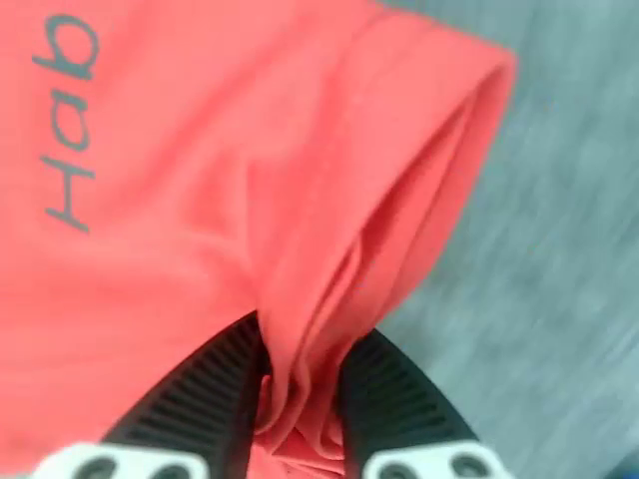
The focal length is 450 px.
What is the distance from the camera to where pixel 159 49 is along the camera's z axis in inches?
4.62

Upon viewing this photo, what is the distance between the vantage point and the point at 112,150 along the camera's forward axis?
4.92 inches

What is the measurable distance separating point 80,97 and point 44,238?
0.141 ft

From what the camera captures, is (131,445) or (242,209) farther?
(242,209)

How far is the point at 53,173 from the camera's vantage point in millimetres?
128

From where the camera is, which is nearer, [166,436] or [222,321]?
[166,436]

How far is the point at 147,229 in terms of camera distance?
0.129 m

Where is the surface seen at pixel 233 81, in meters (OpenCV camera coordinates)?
(-0.026, -0.041, 0.118)

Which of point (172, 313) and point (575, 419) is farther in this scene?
point (575, 419)

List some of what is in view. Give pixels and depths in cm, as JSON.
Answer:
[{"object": "red shirt", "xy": [149, 151], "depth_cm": 12.4}]

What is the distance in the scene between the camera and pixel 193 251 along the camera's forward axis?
5.13 inches

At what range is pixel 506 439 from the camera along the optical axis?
0.168 m

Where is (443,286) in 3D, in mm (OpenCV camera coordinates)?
(37, 15, 147)

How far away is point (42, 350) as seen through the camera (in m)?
0.144

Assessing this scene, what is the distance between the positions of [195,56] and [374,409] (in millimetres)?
96

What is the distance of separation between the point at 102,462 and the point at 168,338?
0.070m

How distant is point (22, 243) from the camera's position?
13.4 centimetres
